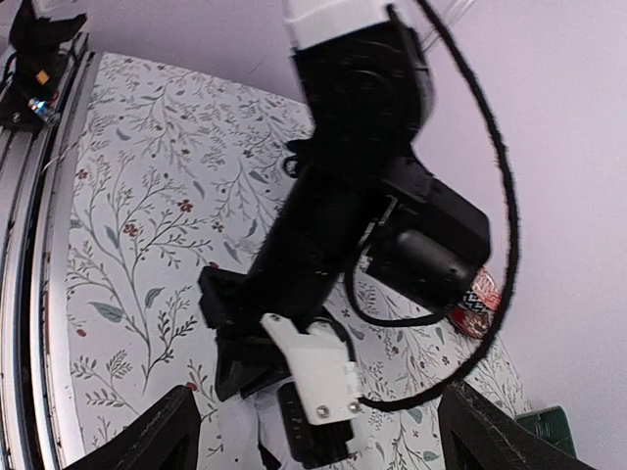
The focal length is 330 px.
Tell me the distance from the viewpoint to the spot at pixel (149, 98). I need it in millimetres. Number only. 442
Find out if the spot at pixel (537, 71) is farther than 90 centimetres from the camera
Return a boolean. False
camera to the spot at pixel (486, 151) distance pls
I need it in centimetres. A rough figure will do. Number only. 65
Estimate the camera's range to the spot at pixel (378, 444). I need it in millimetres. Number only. 308
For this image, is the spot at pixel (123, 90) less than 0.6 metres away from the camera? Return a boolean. True
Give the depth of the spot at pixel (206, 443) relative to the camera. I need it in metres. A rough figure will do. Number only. 0.22
